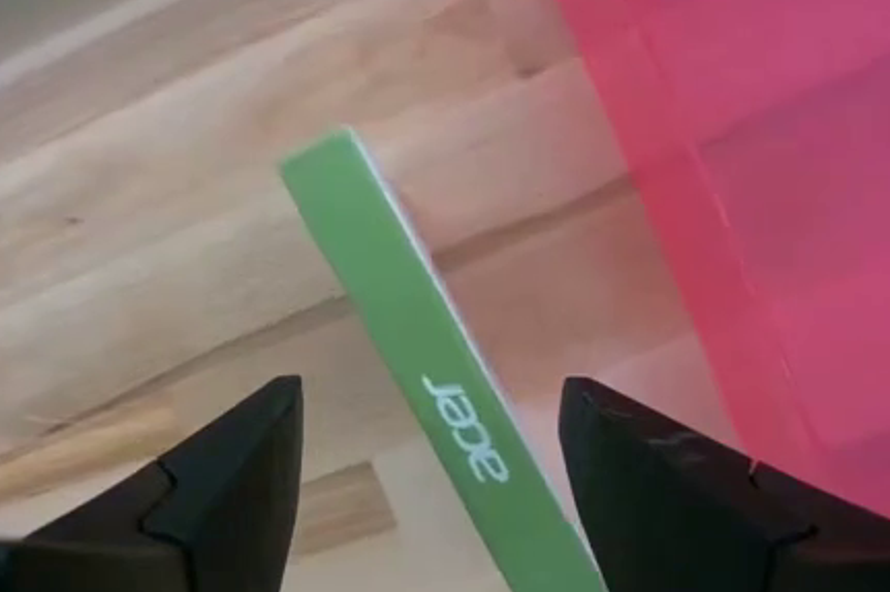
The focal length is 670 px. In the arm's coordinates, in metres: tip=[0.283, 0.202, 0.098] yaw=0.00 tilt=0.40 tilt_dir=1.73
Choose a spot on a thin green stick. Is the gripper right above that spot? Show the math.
Thin green stick: pixel (409, 343)
Spot straight below the gripper: (433, 397)
Gap right in the image ≈ -0.004 m
Gap up in the image ≈ 0.010 m
Image right, in the arm's axes = (cos(yaw), sin(yaw)) = (cos(0.00), sin(0.00)) = (1.000, 0.000)
Image up, in the arm's axes = (-sin(yaw), cos(yaw)) = (0.000, 1.000)
Move = gap right · image right + gap up · image up = -0.004 · (1.000, 0.000) + 0.010 · (0.000, 1.000) = (-0.004, 0.010) m
Target = tip + move = (0.283, 0.202) + (-0.004, 0.010) = (0.279, 0.212) m
Length of the move = √((-0.004)² + 0.010²) = 0.011 m
Lined up (within 0.02 m)? 0.011 < 0.02, so yes
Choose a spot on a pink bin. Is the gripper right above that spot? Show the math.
Pink bin: pixel (800, 180)
Spot straight below the gripper: (433, 397)
Gap right in the image ≈ 0.108 m
Gap up in the image ≈ 0.054 m
Image right, in the arm's axes = (cos(yaw), sin(yaw)) = (cos(0.00), sin(0.00)) = (1.000, 0.000)
Image up, in the arm's axes = (-sin(yaw), cos(yaw)) = (0.000, 1.000)
Move = gap right · image right + gap up · image up = 0.108 · (1.000, 0.000) + 0.054 · (0.000, 1.000) = (0.108, 0.054) m
Target = tip + move = (0.283, 0.202) + (0.108, 0.054) = (0.391, 0.256) m
Length of the move = √(0.108² + 0.054²) = 0.121 m
Lined up (within 0.02 m)? 0.121 ≥ 0.02, so no
